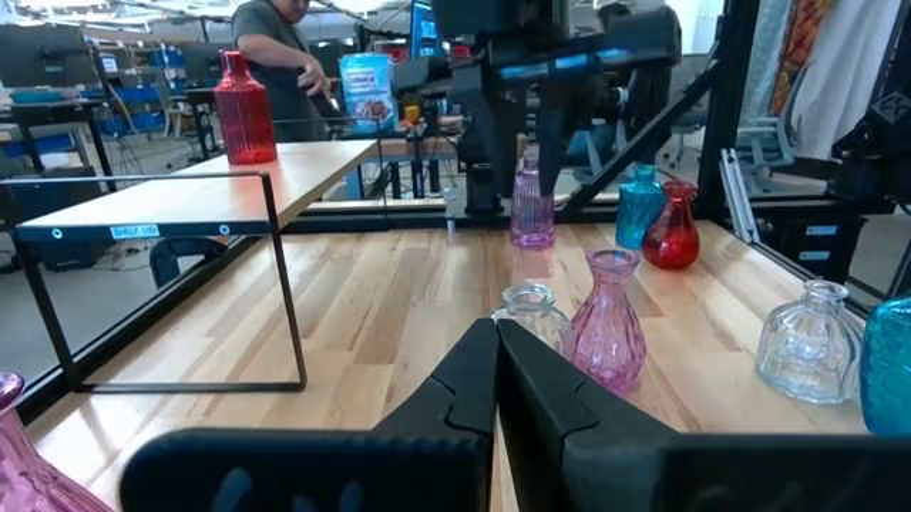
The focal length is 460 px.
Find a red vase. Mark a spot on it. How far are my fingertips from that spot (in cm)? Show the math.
Where the fingertips would meet: pixel (501, 340), depth ~ 11.0 cm
Red vase: pixel (672, 235), depth ~ 56.4 cm
Forward = object depth - fingertip depth = 56.4 - 11.0 = 45.4 cm
Right of the fingertips ~ 25.2 cm
Down from the fingertips ~ -4.9 cm
Total distance = sqrt(forward**2 + right**2 + down**2) = sqrt(45.4**2 + 25.2**2 + (-4.9)**2) = 52.2 cm
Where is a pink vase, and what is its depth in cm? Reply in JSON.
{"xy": [608, 340], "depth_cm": 34.0}
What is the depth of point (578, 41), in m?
0.265
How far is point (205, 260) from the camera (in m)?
0.632
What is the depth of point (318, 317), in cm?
49.9
